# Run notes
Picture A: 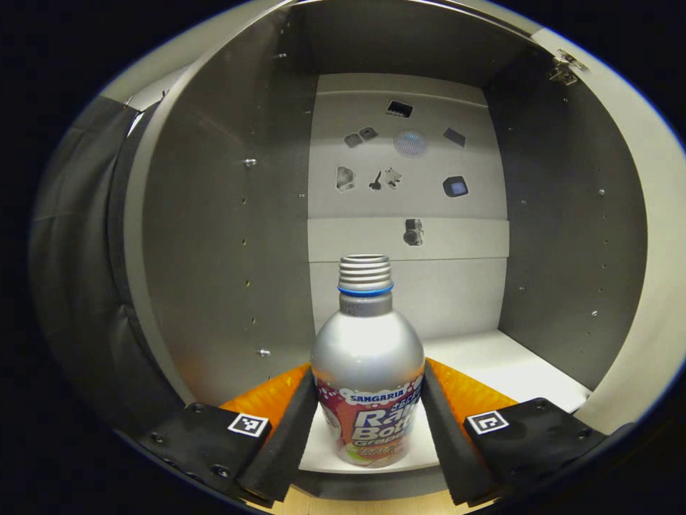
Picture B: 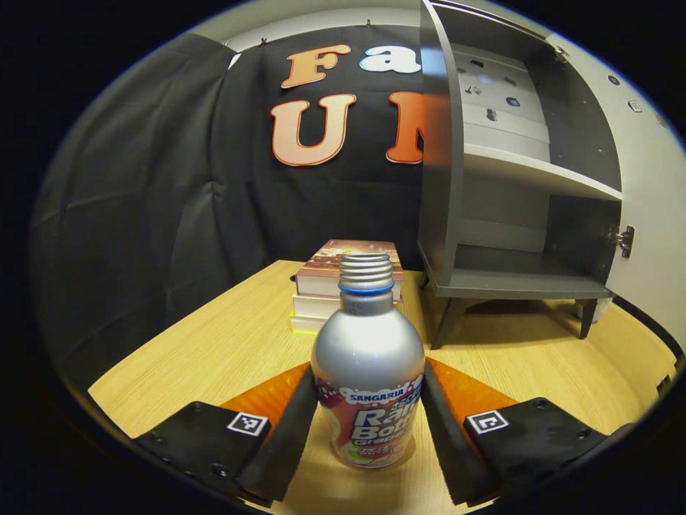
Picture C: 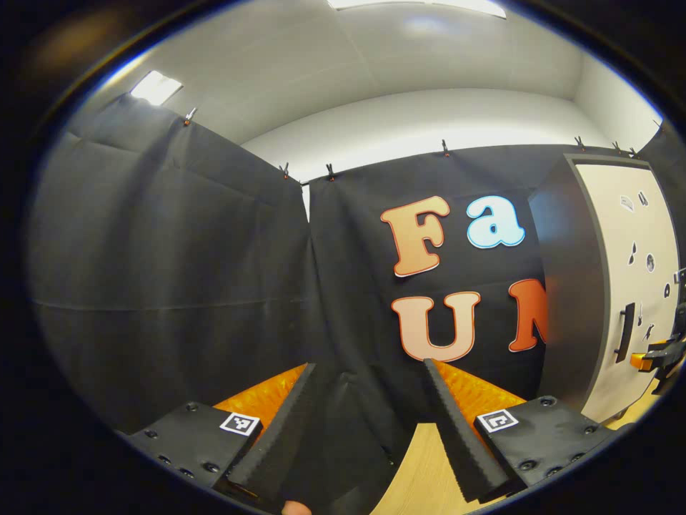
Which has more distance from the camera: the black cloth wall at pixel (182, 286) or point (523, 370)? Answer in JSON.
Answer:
{"estimate": "point (523, 370)"}
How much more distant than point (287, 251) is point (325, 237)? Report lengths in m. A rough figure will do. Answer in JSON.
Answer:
{"estimate_m": 0.17}
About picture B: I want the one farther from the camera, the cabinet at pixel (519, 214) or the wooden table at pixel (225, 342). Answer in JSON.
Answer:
{"estimate": "cabinet"}
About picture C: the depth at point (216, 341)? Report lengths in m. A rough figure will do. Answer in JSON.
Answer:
{"estimate_m": 0.46}
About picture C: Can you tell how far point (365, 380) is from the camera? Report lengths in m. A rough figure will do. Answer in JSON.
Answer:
{"estimate_m": 0.88}
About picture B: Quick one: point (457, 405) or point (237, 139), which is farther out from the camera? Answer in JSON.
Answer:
{"estimate": "point (237, 139)"}
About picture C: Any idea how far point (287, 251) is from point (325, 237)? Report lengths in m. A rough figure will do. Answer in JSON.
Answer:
{"estimate_m": 0.23}
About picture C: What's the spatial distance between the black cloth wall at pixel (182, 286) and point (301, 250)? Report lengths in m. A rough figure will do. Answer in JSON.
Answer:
{"estimate_m": 0.58}
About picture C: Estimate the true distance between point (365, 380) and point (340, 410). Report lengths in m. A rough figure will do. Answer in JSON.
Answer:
{"estimate_m": 0.20}
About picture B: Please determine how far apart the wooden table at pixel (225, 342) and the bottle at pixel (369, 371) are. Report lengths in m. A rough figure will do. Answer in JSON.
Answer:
{"estimate_m": 0.37}
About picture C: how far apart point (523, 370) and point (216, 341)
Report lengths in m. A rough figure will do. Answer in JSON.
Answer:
{"estimate_m": 1.04}
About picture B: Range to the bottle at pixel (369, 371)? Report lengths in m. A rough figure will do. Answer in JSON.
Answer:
{"estimate_m": 0.09}
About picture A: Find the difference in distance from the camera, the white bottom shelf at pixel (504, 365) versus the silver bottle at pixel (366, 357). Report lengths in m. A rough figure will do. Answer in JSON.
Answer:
{"estimate_m": 0.14}
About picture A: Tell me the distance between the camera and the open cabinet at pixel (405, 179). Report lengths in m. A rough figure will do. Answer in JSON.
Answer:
{"estimate_m": 0.35}
